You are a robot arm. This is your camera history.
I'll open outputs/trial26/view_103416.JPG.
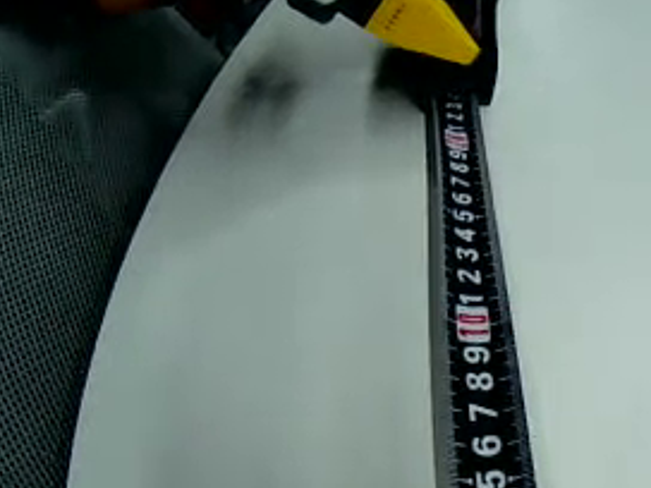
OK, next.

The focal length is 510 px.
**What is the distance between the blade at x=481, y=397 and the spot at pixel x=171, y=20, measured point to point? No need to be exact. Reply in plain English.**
The spot at pixel x=171, y=20 lies at a distance from the blade at x=481, y=397 of about 0.38 m.

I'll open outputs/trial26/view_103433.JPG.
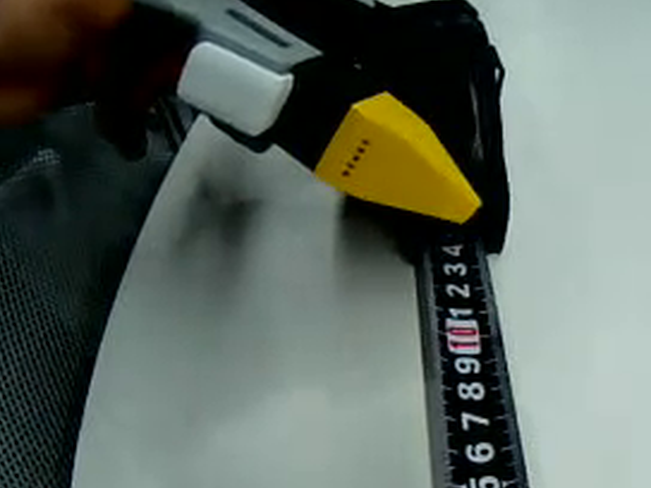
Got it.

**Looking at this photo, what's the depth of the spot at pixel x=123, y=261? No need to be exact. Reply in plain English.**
The spot at pixel x=123, y=261 has a depth from the camera of 0.28 m.

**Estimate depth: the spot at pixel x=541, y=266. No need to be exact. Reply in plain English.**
In this image, the depth of the spot at pixel x=541, y=266 is roughly 0.17 m.

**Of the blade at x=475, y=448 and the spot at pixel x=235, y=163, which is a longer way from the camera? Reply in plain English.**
Comparing how far the blade at x=475, y=448 and the spot at pixel x=235, y=163 are from the camera, the farther is the spot at pixel x=235, y=163.

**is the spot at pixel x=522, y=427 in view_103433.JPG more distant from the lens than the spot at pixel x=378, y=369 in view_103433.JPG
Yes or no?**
no

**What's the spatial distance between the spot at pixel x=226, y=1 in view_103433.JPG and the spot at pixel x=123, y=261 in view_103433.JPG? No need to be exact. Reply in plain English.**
Going straight from the spot at pixel x=226, y=1 in view_103433.JPG to the spot at pixel x=123, y=261 in view_103433.JPG covers 0.17 m.

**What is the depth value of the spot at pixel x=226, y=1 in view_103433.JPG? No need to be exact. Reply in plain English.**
The spot at pixel x=226, y=1 in view_103433.JPG lies at roughly 0.16 m from the camera.

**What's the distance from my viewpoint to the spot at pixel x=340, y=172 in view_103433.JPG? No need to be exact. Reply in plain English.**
The camera's distance to the spot at pixel x=340, y=172 in view_103433.JPG comes out to 0.15 m.

